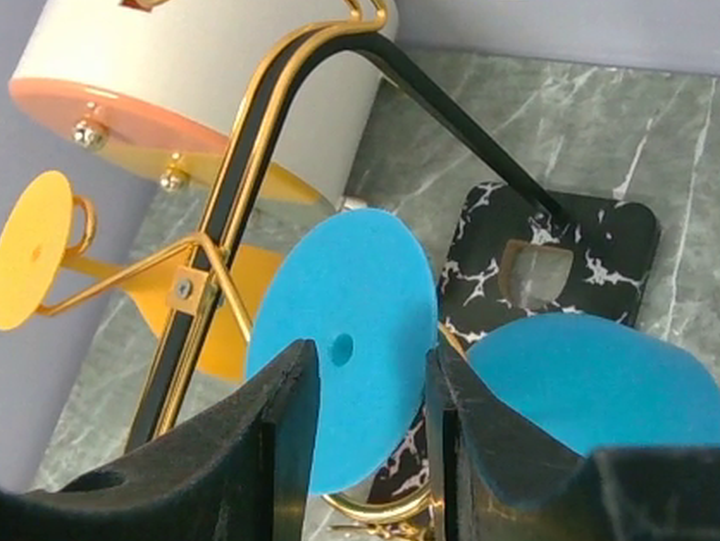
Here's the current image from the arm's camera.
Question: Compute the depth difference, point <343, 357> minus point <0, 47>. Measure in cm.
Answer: -46.8

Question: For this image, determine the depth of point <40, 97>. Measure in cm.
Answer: 44.0

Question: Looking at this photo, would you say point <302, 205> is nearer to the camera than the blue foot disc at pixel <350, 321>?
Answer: no

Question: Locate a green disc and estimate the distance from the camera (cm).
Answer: no green disc in this image

